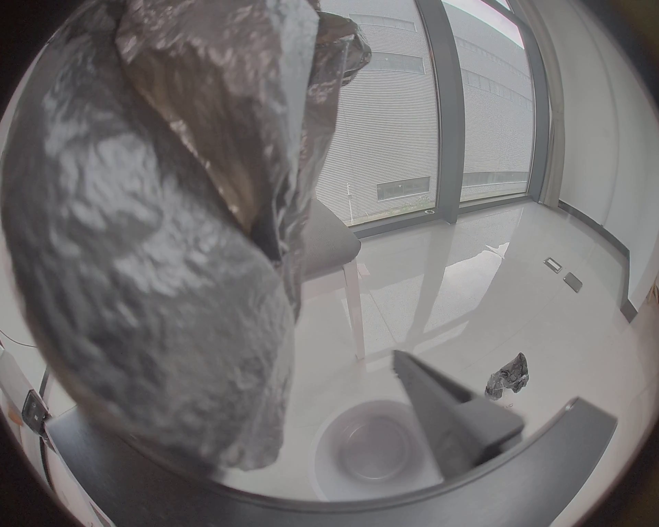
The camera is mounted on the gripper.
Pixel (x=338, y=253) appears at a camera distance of 11.1 inches.
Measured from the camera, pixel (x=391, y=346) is 22.2 inches away.
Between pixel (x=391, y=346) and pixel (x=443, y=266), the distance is 20.1 inches.
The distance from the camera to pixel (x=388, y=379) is 18.7 inches.
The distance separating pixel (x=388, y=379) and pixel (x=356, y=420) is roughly 7.3 inches.
